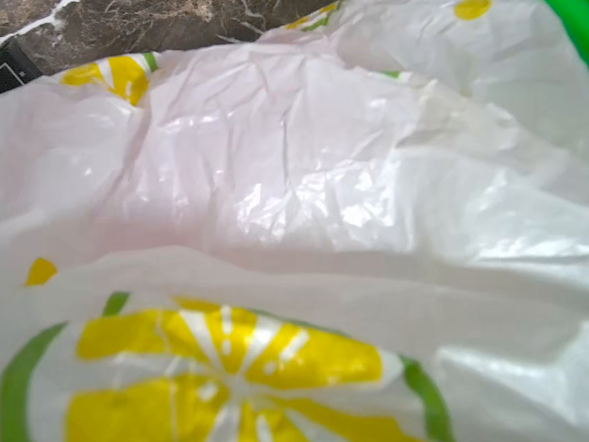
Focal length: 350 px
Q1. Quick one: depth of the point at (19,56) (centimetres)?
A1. Seen from the camera, the point at (19,56) lies at a depth of 21.6 centimetres.

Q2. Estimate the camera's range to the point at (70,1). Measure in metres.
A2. In camera coordinates, the point at (70,1) has a depth of 0.261 metres.

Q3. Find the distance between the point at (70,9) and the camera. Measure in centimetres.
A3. From where the picture was taken, the point at (70,9) is about 25.9 centimetres away.

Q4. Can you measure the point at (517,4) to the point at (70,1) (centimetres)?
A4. The point at (517,4) and the point at (70,1) are 30.7 centimetres apart.

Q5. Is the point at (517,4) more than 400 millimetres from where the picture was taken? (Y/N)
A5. N

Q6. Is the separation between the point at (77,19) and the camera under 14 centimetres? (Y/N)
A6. N

